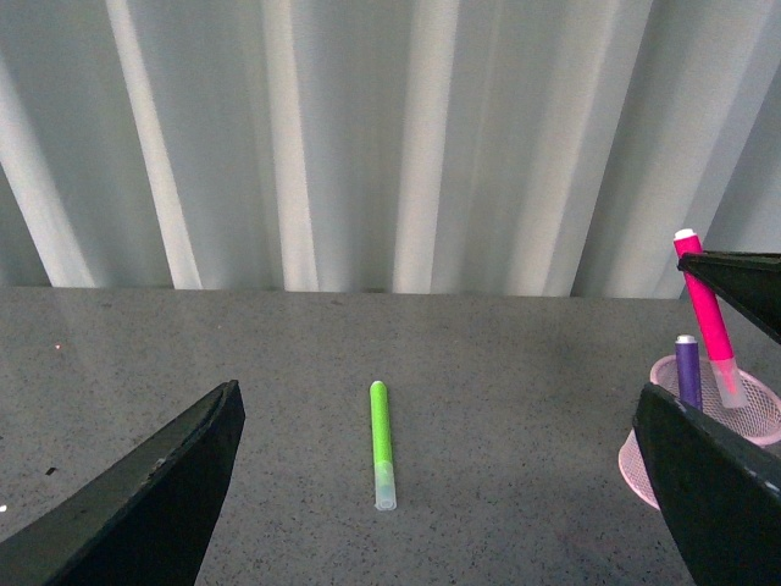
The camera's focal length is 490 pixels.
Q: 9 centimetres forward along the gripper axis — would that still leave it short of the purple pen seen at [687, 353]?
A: Yes
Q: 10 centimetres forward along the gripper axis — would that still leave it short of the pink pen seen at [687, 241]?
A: Yes
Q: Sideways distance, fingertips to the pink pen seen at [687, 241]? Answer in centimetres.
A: Right by 16 centimetres
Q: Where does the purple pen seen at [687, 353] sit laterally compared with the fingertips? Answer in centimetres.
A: Right by 22 centimetres
